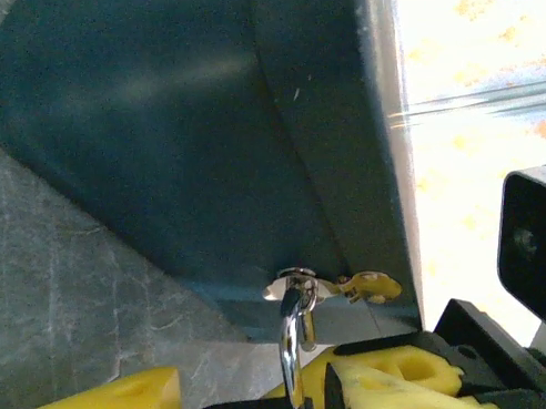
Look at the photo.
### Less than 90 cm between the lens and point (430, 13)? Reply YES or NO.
YES

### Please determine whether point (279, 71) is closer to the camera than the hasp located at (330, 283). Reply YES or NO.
YES

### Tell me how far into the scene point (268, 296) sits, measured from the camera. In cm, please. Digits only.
13

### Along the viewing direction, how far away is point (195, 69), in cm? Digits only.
6

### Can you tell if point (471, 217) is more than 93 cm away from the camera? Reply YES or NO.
NO

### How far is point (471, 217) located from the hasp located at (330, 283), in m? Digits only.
0.66

